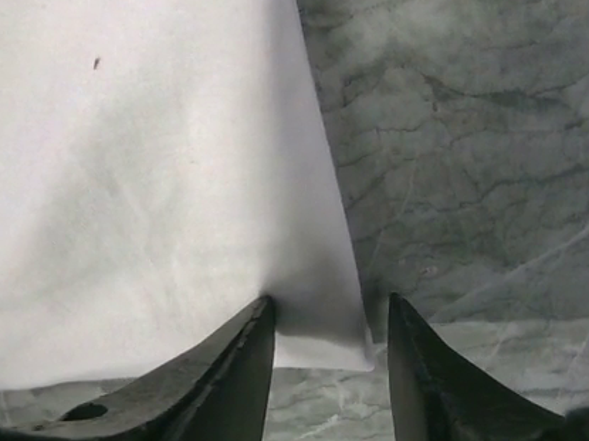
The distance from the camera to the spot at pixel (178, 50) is 11.2 centimeters.
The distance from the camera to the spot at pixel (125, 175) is 12.9 centimeters.
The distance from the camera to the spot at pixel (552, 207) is 12.2 centimeters.
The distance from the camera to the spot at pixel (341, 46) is 11.2 centimeters.
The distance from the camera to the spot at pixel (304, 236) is 13.5 centimeters.
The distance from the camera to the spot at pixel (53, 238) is 13.8 centimeters.
